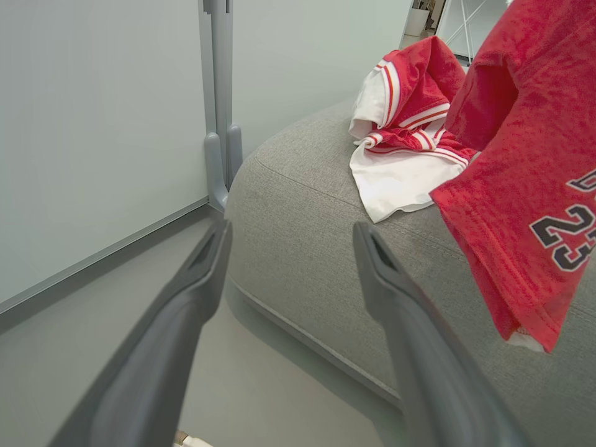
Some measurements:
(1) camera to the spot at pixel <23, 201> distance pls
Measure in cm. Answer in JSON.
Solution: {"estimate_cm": 40.4}
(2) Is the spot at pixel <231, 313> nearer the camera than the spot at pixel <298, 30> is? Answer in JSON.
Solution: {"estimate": true}
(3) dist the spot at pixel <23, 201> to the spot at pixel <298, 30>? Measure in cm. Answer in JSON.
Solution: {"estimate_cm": 66.1}
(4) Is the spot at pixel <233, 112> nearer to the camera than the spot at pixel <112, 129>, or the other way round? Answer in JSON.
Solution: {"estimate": "spot at pixel <112, 129>"}
